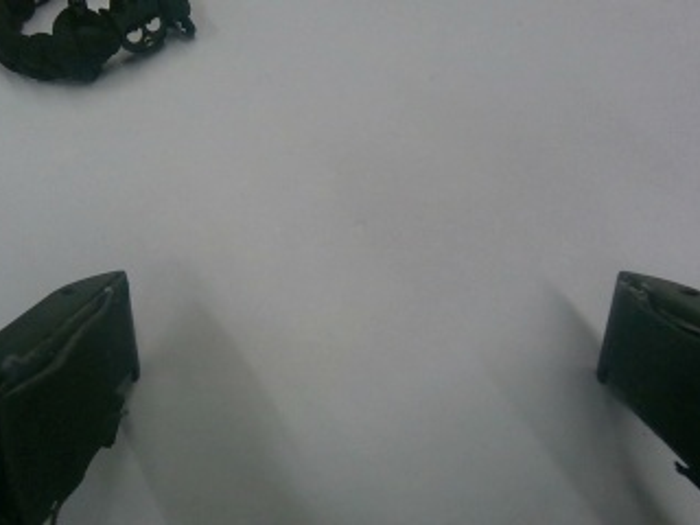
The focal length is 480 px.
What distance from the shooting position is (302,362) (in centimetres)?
9.9

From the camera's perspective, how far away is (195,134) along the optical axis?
0.403 feet

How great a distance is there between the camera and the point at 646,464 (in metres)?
0.094

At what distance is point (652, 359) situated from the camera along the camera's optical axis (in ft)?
0.247

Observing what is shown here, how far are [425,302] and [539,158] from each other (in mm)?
51

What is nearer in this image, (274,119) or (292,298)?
(292,298)

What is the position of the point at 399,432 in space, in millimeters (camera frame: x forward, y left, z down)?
(94, -9, 33)

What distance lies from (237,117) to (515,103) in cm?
7.6

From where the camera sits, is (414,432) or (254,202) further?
(254,202)

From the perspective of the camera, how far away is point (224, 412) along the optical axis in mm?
94

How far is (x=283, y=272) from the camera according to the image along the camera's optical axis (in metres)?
0.107

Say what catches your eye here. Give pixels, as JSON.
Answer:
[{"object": "bracelet", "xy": [75, 33]}]

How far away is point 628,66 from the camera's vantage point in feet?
0.460

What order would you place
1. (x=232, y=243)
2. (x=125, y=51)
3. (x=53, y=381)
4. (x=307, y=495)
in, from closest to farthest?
(x=53, y=381)
(x=307, y=495)
(x=232, y=243)
(x=125, y=51)

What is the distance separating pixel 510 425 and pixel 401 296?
34 mm

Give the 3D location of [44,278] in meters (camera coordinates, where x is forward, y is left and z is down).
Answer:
(0.104, 0.069, 0.004)

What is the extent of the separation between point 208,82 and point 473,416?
0.359 feet

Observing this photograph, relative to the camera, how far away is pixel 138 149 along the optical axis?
120mm
